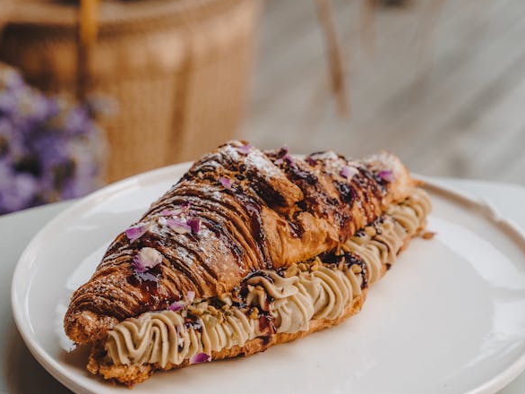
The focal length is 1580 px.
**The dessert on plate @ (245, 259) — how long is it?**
approx. 6 inches

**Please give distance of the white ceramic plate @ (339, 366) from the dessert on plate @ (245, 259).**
approx. 2 inches

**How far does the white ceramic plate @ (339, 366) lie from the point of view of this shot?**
approx. 25 inches

